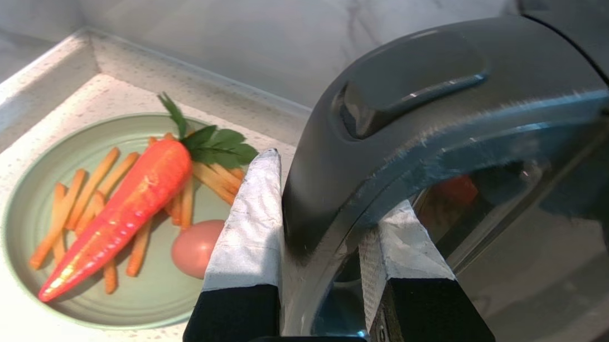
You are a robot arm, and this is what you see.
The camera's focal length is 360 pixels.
What's the range from the camera to the green plate at (39, 200)? Report lengths in cm. Leave out the unit.

28

how far away is the spot at pixel (414, 275) from the camera in this shot
Report lengths in cm. Leave out the unit.

8

What's the distance between the spot at pixel (373, 148) and the green plate at (39, 200)? Report lengths in cm. Leave out the unit.

30

Check whether the distance from the camera to the spot at pixel (30, 173) exceeds 20cm. (Y/N)

Y.

